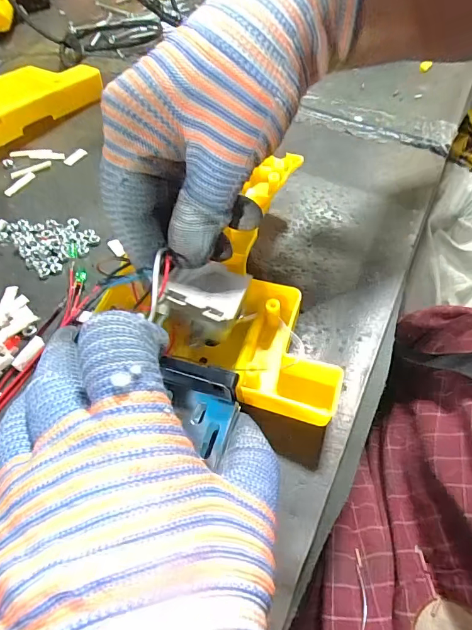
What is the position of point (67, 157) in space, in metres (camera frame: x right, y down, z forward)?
(-0.132, -0.123, 0.316)

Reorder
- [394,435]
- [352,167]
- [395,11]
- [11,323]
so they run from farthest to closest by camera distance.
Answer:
[352,167]
[394,435]
[11,323]
[395,11]

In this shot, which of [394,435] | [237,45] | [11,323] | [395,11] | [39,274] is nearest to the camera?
[237,45]

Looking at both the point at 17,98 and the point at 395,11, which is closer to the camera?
the point at 395,11

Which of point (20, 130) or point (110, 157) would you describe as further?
point (20, 130)

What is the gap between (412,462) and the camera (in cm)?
26.6

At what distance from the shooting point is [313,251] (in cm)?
26.1

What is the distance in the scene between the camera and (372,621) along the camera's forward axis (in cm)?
22.7

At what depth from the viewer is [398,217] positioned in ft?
0.93

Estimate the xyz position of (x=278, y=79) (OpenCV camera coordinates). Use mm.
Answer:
(16, -88, 150)

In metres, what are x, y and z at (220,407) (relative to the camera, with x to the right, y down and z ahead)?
(-0.007, 0.039, 0.172)

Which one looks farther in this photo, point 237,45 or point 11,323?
point 11,323

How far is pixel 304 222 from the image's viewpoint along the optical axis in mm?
274

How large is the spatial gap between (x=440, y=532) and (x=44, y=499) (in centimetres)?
22.7

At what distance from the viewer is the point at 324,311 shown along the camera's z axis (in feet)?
0.77

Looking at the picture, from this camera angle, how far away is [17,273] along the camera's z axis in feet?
0.82

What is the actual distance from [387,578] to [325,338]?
0.15 meters

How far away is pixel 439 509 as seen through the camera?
0.790 ft

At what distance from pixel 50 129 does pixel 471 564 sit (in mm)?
423

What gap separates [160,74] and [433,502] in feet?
0.88

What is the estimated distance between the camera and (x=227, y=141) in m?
0.15

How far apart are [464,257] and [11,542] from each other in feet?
4.38

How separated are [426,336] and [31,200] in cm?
33.8
